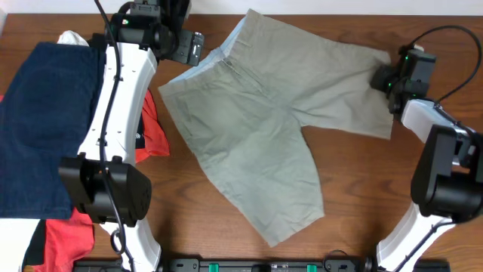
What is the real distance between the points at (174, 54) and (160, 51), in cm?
14.6
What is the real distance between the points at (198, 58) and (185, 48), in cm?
3.5
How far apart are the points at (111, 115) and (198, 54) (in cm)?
29.9
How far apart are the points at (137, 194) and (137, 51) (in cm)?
20.5
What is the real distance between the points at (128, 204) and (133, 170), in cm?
5.0
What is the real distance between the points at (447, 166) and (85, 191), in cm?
51.1
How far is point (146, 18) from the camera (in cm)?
52.4
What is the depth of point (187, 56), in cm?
69.6
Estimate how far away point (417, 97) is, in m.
0.706
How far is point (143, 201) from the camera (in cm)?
51.1
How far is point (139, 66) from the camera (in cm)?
49.5
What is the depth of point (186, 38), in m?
0.689
